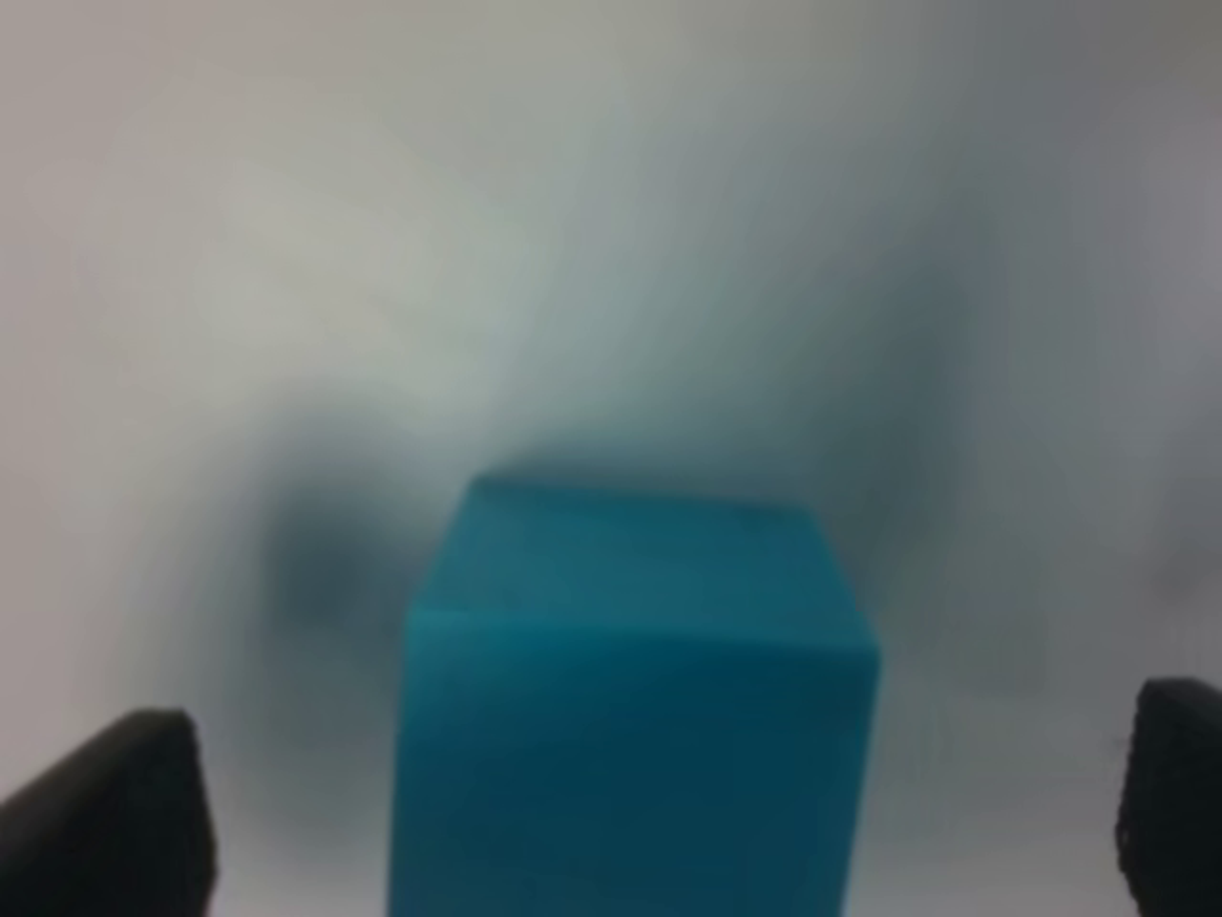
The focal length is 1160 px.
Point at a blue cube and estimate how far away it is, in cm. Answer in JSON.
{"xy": [642, 673], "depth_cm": 10.4}
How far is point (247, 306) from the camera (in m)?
0.132
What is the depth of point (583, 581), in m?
0.112
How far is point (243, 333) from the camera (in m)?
0.132
